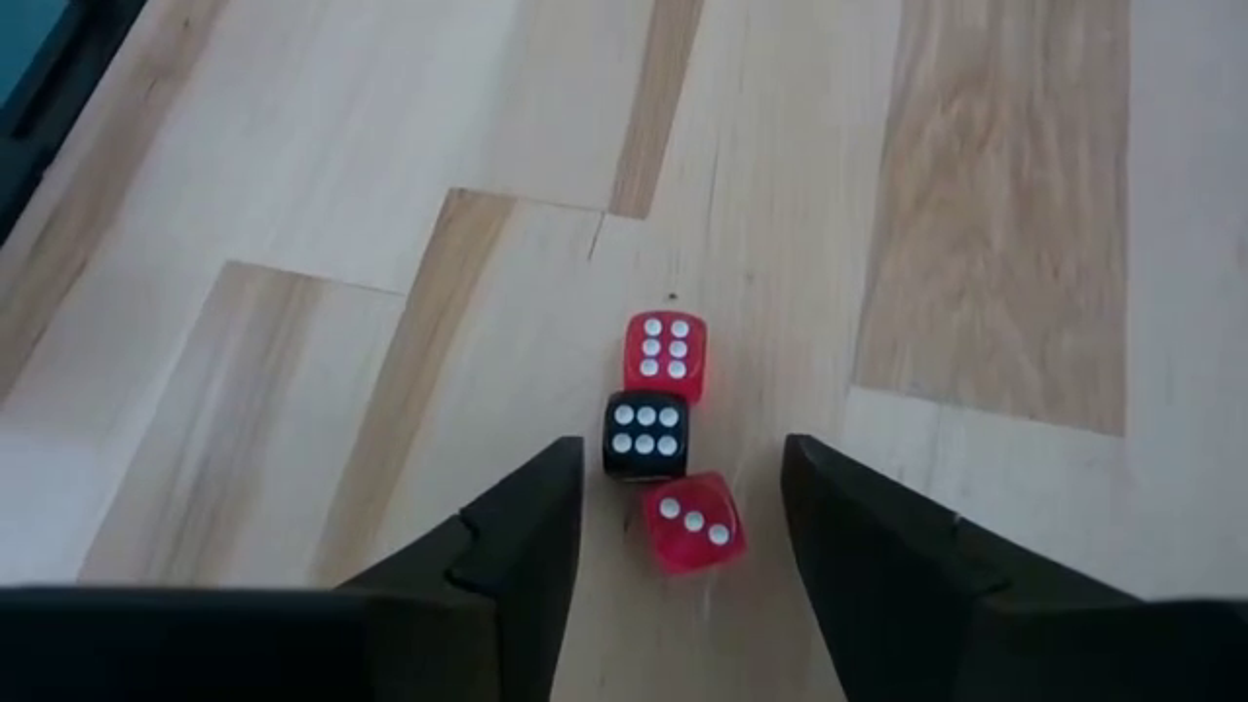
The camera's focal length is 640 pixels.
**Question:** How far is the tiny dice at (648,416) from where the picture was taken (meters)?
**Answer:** around 0.104 meters

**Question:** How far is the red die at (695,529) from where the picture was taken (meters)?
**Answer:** around 0.100 meters

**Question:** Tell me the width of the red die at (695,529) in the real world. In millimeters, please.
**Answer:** around 14 millimeters

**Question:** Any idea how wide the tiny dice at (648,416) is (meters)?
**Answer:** around 0.014 meters

